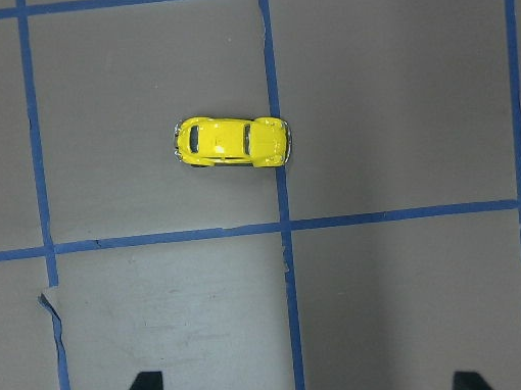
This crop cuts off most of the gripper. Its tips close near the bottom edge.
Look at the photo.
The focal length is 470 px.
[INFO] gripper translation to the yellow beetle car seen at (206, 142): Left 7.0 cm; up 9.4 cm; forward 30.2 cm.
